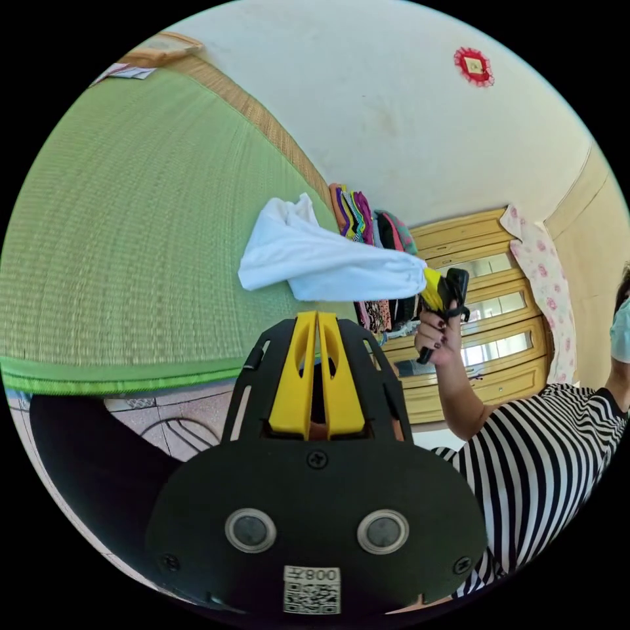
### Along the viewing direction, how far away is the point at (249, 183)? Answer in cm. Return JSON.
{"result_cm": 35.7}

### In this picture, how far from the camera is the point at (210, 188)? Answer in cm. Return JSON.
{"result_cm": 25.6}

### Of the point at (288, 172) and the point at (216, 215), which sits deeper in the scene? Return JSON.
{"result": "point at (288, 172)"}

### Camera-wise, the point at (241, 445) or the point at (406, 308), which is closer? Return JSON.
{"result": "point at (241, 445)"}

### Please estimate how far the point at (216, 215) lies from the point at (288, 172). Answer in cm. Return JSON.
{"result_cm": 47.4}

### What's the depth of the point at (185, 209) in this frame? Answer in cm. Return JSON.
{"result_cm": 21.0}

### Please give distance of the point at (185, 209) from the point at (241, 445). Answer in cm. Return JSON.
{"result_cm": 32.2}

